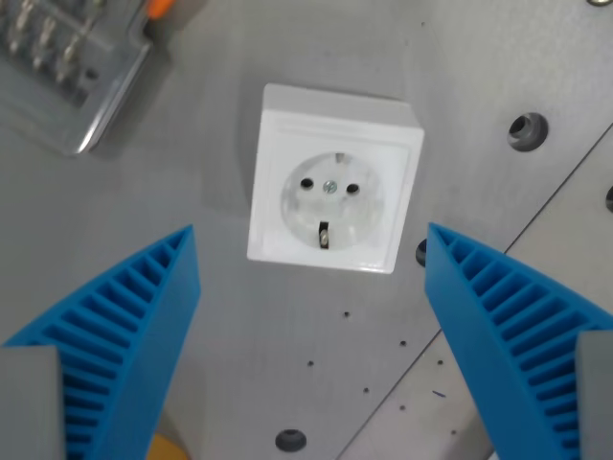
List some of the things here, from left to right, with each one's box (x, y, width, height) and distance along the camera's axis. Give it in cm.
1. gray plastic bit case: [0, 0, 150, 155], 23.0 cm
2. white power socket: [247, 84, 176, 189], 23.5 cm

